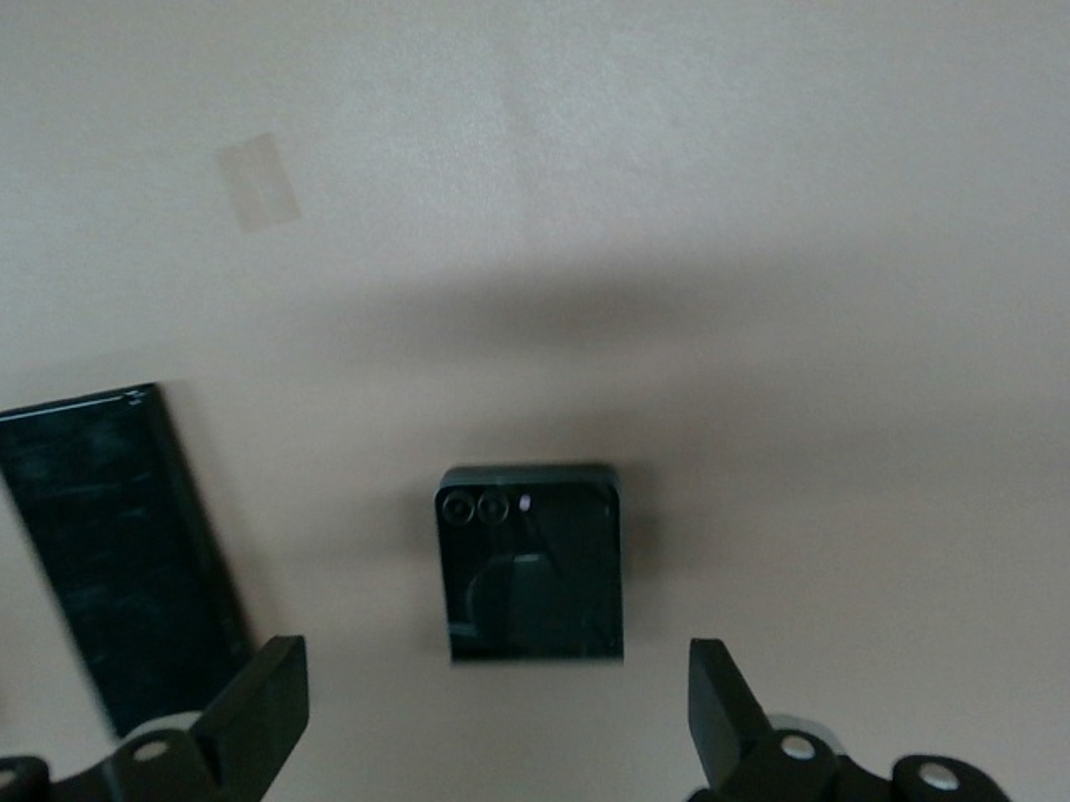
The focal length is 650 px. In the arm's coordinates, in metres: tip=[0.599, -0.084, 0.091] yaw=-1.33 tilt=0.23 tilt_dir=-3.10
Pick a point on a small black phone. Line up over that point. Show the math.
Small black phone: pixel (529, 533)
Where the gripper would land: (521, 515)
Error right in the image ~ 0.002 m
Error up in the image ~ -0.008 m
Image right, in the arm's axes = (cos(yaw), sin(yaw)) = (cos(-1.33), sin(-1.33)) = (0.238, -0.971)
Image up, in the arm's axes = (-sin(yaw), cos(yaw)) = (0.971, 0.238)
Move = error right * image right + error up * image up = 0.002 * (0.238, -0.971) + (-0.008) * (0.971, 0.238) = (-0.007, -0.004) m
New position = tip + move = (0.599, -0.084) + (-0.007, -0.004) = (0.592, -0.088) m
Distance to move = sqrt((-0.007)**2 + (-0.004)**2) = 0.008 m
Lined up before moving (within 0.02 m)? 0.008 < 0.02, so yes
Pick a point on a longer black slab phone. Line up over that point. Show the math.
Longer black slab phone: pixel (94, 468)
Where the gripper would land: (521, 515)
Error right in the image ~ -0.170 m
Error up in the image ~ 0.011 m
Image right, in the arm's axes = (cos(yaw), sin(yaw)) = (cos(-1.33), sin(-1.33)) = (0.238, -0.971)
Image up, in the arm's axes = (-sin(yaw), cos(yaw)) = (0.971, 0.238)
Move = error right * image right + error up * image up = -0.170 * (0.238, -0.971) + 0.011 * (0.971, 0.238) = (-0.030, 0.168) m
New position = tip + move = (0.599, -0.084) + (-0.030, 0.168) = (0.569, 0.084) m
Distance to move = sqrt((-0.030)**2 + 0.168**2) = 0.171 m
Lined up before moving (within 0.02 m)? 0.171 >= 0.02, so no
